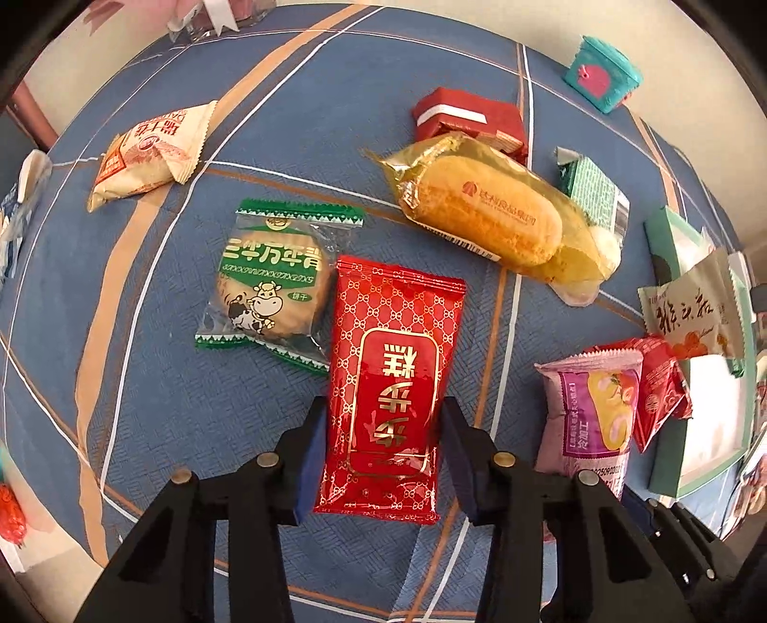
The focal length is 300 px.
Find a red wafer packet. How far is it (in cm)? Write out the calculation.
Pixel: (398, 318)
Endpoints: (331, 383), (442, 396)
Apparent span = sqrt((442 - 331)^2 + (396 - 383)^2) = 112 px
Actual span ≈ 4.5 cm
Distance = focal length * actual span / apparent span = 300 * 4.5 / 112 = 12.1 cm
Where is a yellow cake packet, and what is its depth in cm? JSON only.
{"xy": [161, 150], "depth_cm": 11.1}
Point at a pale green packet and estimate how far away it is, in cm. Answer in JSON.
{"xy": [275, 275], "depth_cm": 11.4}
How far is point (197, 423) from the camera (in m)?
0.118
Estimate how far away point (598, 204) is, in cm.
13.5
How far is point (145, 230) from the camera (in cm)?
13.3
